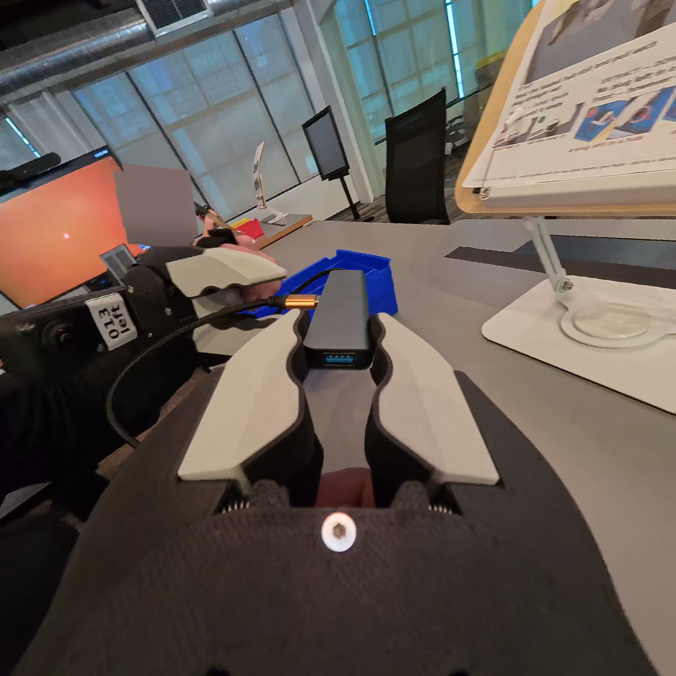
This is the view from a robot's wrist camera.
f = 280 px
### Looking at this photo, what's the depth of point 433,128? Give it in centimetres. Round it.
Its depth is about 109 centimetres.

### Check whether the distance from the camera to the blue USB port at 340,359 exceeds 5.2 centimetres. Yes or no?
Yes

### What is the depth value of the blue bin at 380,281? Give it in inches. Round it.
19 inches or so.

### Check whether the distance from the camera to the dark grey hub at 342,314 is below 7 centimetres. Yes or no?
No

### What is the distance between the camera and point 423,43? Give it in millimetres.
It's about 4706 millimetres away.

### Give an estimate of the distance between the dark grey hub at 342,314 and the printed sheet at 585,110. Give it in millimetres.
Close to 302 millimetres.

